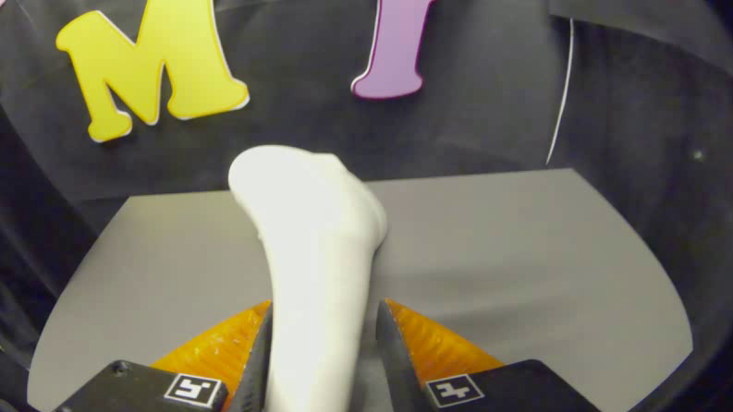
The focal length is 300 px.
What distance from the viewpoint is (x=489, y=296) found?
20.0 cm

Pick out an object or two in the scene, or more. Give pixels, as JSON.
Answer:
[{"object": "white steamer", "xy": [311, 286]}]

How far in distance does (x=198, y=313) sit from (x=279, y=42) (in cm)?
46.6

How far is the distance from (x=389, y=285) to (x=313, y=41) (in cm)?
45.4

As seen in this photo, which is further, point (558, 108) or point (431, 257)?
point (558, 108)

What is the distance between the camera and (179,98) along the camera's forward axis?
0.410 meters

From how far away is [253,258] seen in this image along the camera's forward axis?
22.9 centimetres

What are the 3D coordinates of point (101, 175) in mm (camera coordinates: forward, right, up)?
(469, -572, 71)

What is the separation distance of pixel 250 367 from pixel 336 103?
53.2 centimetres

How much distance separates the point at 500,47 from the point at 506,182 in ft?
1.256

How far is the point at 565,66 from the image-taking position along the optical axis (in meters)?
0.484

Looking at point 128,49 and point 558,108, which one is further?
point 558,108

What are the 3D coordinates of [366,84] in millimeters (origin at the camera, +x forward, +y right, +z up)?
(525, 5, 259)

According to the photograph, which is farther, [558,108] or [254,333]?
[558,108]

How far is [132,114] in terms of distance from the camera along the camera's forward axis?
1.311 feet

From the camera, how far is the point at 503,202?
293 mm

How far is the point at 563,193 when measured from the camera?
11.94 inches

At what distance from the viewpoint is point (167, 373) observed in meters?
0.061
